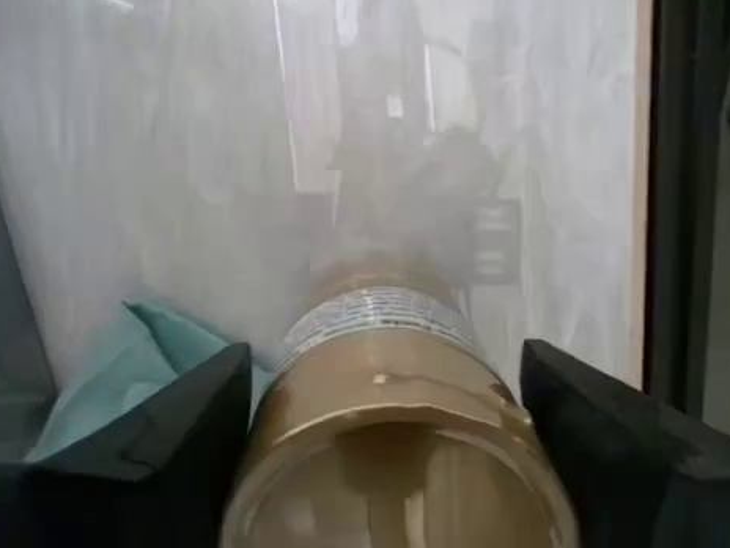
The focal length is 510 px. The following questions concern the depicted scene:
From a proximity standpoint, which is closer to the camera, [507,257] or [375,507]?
[375,507]

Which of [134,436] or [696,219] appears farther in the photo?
[696,219]

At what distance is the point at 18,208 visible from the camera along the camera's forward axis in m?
0.185

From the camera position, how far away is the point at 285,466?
77 millimetres

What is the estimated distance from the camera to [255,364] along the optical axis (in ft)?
0.652

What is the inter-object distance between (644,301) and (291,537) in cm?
17.1

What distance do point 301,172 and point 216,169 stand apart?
0.102ft

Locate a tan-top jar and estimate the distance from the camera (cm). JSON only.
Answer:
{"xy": [392, 451], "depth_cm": 7.9}

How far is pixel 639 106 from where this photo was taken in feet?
0.603

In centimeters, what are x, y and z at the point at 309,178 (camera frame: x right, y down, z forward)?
(-2.1, -3.4, 18.5)

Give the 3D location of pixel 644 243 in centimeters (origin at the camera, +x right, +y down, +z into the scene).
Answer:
(10.4, -1.1, 19.5)

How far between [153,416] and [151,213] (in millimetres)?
134

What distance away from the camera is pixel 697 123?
184 mm

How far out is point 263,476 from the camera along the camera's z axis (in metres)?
0.075

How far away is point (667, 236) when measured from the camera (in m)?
0.193

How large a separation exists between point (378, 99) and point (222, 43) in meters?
0.057

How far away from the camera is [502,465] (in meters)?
0.079
